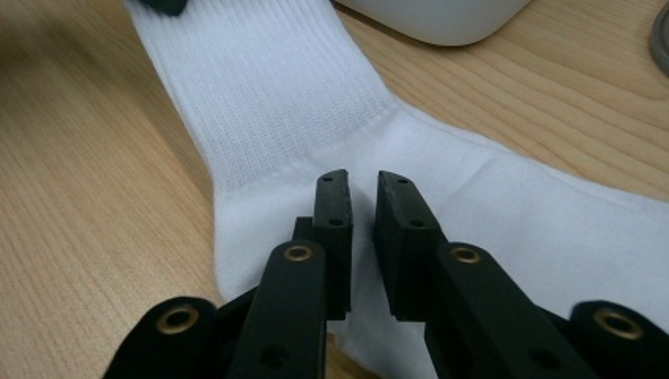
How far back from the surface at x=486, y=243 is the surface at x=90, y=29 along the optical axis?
About 7.6 cm
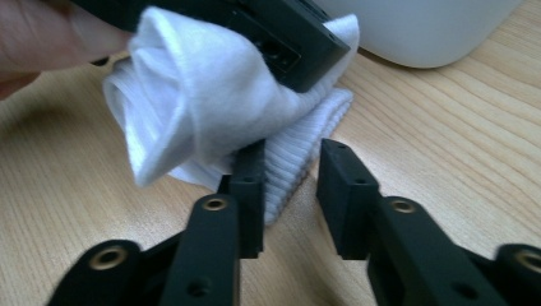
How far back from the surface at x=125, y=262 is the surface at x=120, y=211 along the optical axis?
About 6.0 cm
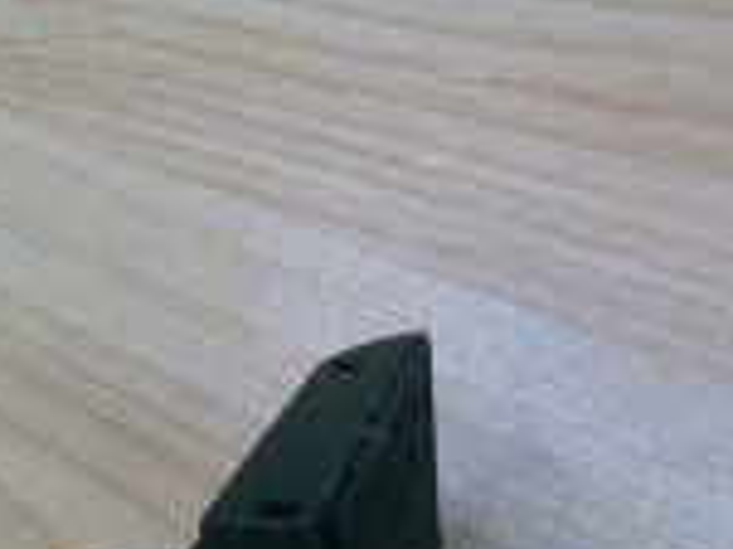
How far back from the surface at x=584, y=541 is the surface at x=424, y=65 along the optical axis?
About 4.3 cm
